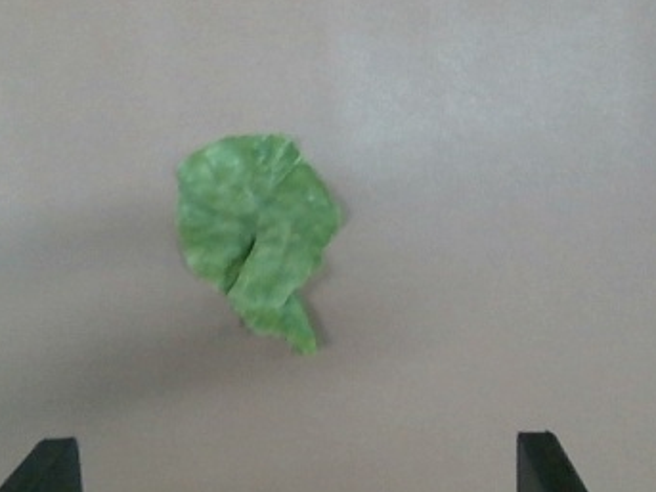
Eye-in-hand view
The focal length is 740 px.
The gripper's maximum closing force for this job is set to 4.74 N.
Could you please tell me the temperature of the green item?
Sorry, the photo can't show that.
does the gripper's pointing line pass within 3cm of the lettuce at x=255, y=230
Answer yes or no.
no
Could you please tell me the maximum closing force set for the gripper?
It is 4.74 N.
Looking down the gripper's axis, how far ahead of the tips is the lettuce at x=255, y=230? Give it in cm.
In the gripper's forward direction, the gap from the tips to the lettuce at x=255, y=230 measures 32.0cm.
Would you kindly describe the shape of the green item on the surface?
It is irregular, with a broad, rounded upper part narrowing to a point at the bottom.
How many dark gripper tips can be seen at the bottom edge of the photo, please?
Two gripper tips.
